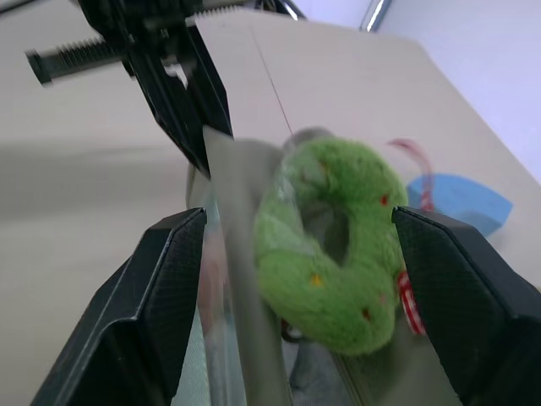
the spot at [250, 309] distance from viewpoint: 0.103 m.
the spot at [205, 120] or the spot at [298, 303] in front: The spot at [298, 303].
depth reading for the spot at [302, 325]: 0.101 m.
